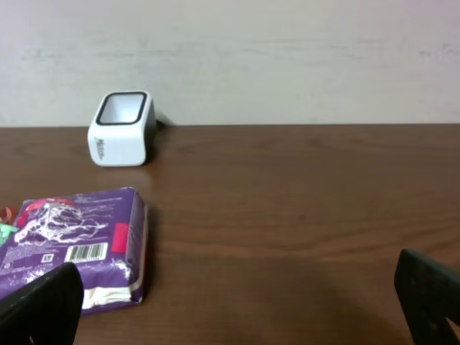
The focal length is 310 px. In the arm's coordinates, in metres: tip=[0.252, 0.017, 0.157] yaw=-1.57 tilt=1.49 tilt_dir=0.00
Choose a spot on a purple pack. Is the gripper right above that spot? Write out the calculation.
Purple pack: pixel (83, 229)
Spot straight below the gripper: below the picture
Error right in the picture ≈ -0.138 m
Error up in the picture ≈ 0.153 m
Picture right, in the arm's axes = (cos(yaw), sin(yaw)) = (cos(-1.57), sin(-1.57)) = (0.001, -1.000)
Picture up, in the arm's axes = (-sin(yaw), cos(yaw)) = (1.000, 0.001)
Move = error right * picture right + error up * picture up = -0.138 * (0.001, -1.000) + 0.153 * (1.000, 0.001) = (0.153, 0.138) m
New position = tip + move = (0.252, 0.017) + (0.153, 0.138) = (0.405, 0.155) m
Length of the move = sqrt(0.153^2 + 0.138^2) = 0.206 m
Lined up (within 0.02 m)? 0.206 >= 0.02, so no
